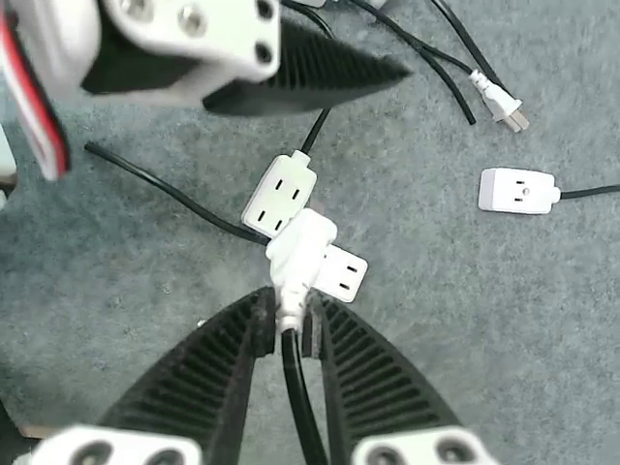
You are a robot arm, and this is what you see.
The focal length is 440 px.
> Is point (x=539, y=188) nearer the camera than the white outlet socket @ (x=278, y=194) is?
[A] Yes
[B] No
B
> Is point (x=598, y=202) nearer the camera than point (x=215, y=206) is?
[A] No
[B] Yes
A
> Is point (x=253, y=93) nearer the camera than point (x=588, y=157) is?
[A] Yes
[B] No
A
